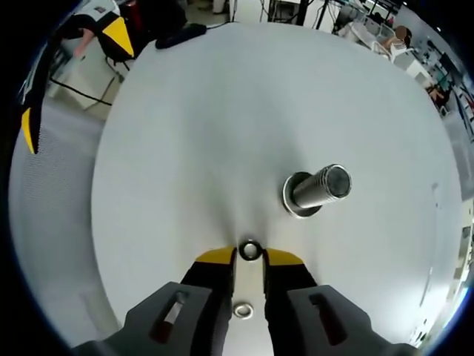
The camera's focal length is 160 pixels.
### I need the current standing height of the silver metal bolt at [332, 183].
67 mm

